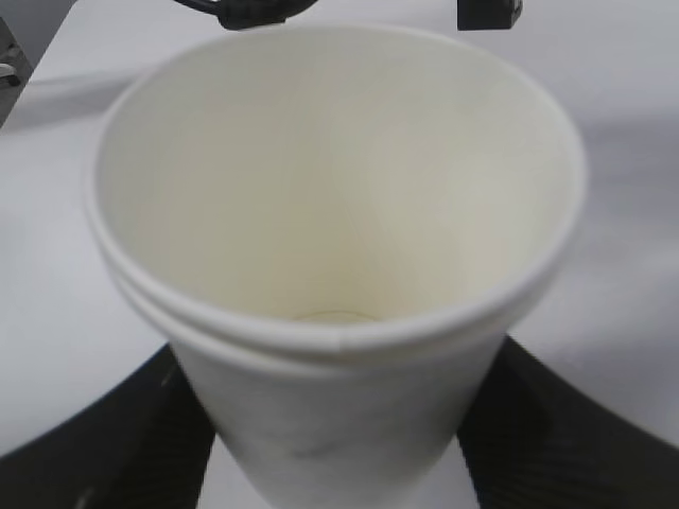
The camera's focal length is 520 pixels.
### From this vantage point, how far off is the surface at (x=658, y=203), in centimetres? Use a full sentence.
The surface at (x=658, y=203) appears at a camera distance of 26.3 centimetres.

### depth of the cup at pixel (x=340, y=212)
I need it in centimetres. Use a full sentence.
From the lens, the cup at pixel (x=340, y=212) is about 12.9 centimetres away.

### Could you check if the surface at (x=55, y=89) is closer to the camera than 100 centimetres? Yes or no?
Yes.

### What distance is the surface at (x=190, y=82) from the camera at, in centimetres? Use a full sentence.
In camera coordinates, the surface at (x=190, y=82) has a depth of 9.9 centimetres.

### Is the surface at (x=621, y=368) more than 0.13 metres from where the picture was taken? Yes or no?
Yes.

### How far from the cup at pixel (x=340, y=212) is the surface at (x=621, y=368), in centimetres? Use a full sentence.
Measured point to point, the surface at (x=621, y=368) and the cup at pixel (x=340, y=212) are 14.4 centimetres apart.

